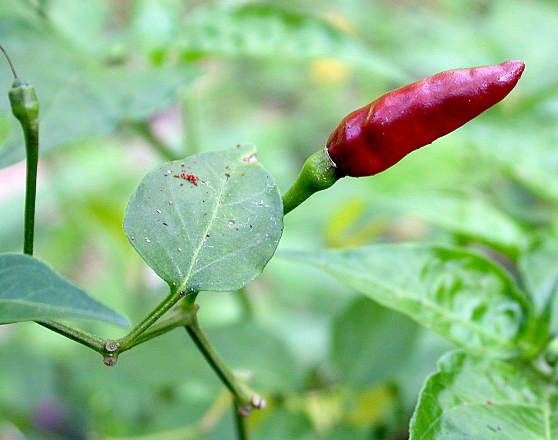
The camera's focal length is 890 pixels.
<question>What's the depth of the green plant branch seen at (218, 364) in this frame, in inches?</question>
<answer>4.7 in</answer>
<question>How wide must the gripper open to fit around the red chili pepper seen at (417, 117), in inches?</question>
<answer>0.3 in</answer>
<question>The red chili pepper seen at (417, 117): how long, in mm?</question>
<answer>28 mm</answer>
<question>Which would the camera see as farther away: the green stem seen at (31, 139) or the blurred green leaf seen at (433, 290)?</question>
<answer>the blurred green leaf</answer>
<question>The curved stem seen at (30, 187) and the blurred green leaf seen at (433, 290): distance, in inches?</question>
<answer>2.6 in</answer>
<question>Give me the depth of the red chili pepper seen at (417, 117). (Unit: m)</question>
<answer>0.115 m</answer>
